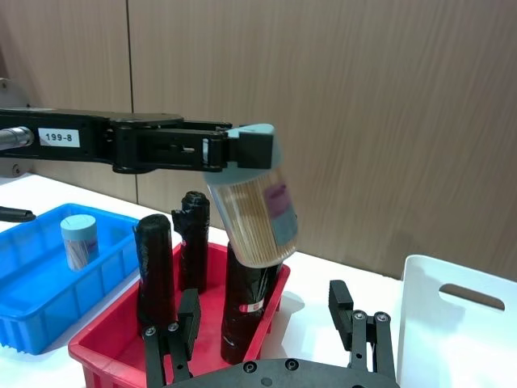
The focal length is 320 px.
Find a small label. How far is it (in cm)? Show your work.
Position in the image: (51, 137)
Edge pixels: (38, 136), (79, 138)
Size in pixels = sqrt((79 - 38)^2 + (138 - 136)^2) = 41 px
True size: about 2.2 cm
Depth = focal length * true size / size in pixels = 320 * 2.2 / 41 = 17.2 cm
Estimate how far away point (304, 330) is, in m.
0.458
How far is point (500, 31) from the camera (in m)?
0.422
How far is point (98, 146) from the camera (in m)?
0.170
